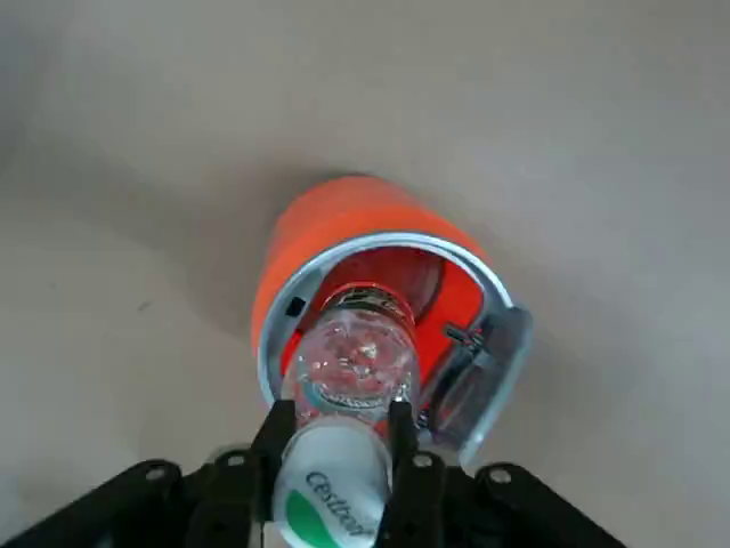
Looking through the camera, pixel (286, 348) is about 26 centimeters away.
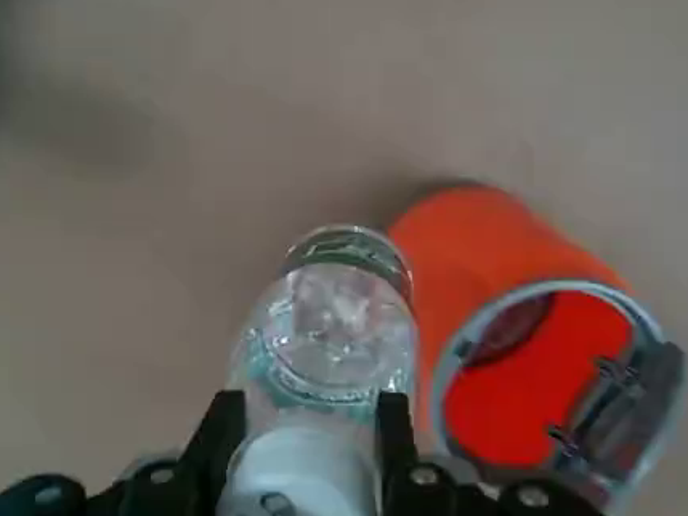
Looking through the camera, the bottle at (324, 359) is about 17 centimeters away.
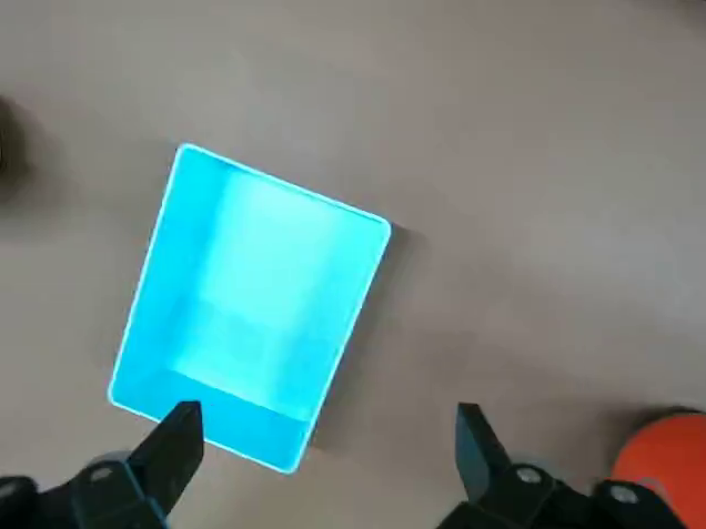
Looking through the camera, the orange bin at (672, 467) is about 48 centimeters away.
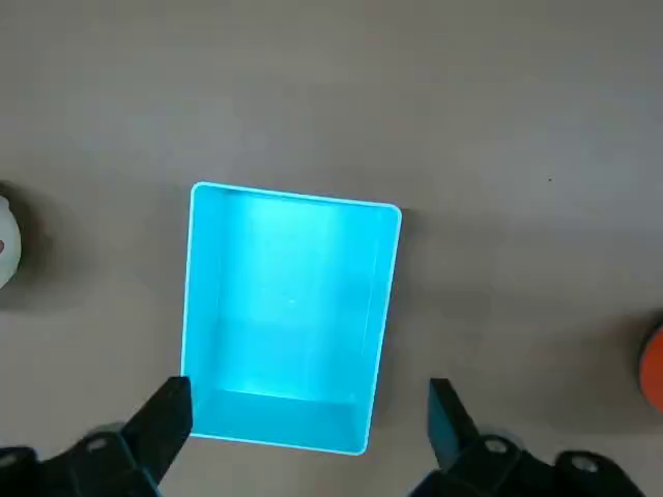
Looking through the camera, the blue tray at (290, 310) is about 58 centimeters away.
